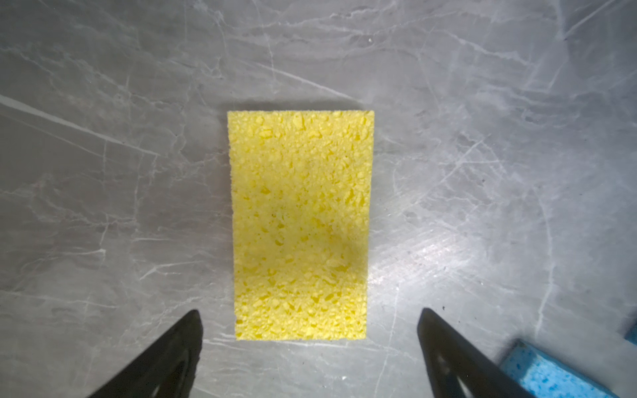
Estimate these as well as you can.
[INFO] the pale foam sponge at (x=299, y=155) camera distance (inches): 4.6
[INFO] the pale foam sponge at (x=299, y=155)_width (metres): 0.073
